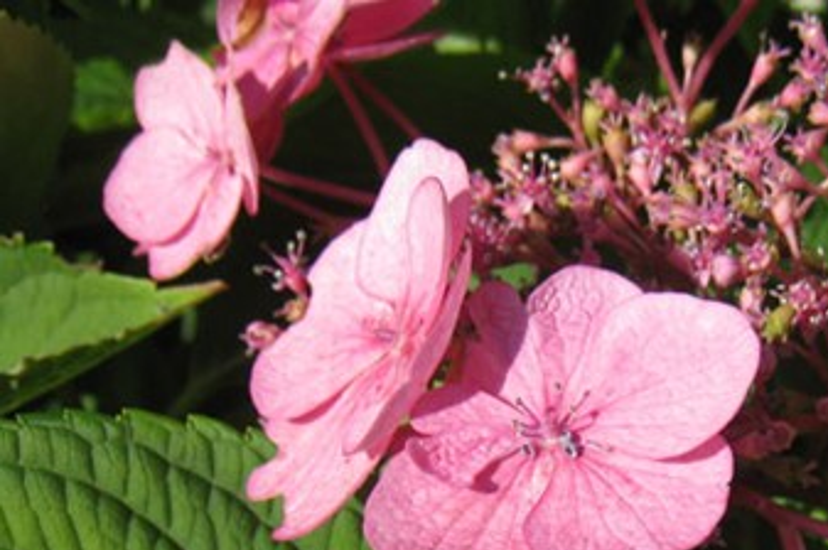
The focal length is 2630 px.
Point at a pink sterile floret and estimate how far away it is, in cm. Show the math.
Location: (362, 337)
Opposite edges: (278, 538), (445, 151)
Size in pixels = sqrt((445 - 278)^2 + (538 - 151)^2) = 421 px
Physical size: about 4.2 cm
Distance = focal length * physical size / size in pixels = 2630 * 4.2 / 421 = 26.2 cm
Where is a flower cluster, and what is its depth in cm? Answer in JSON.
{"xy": [780, 202], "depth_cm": 26.5}
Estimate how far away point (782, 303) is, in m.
0.262
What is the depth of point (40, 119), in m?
0.330
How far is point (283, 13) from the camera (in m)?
0.299
